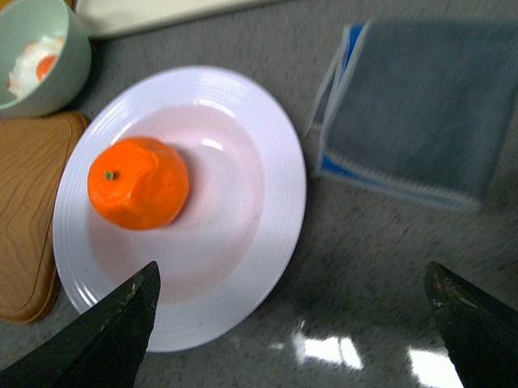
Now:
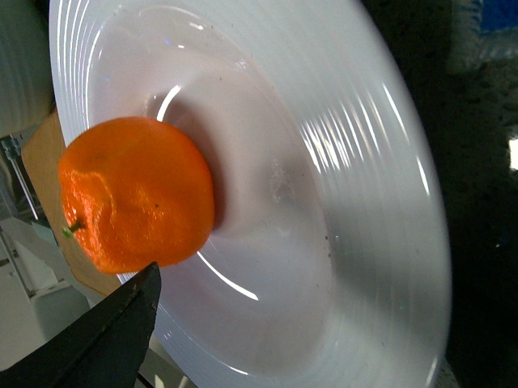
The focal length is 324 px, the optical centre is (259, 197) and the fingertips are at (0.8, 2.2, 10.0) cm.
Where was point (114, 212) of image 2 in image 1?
[151, 176]
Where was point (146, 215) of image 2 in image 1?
[163, 186]
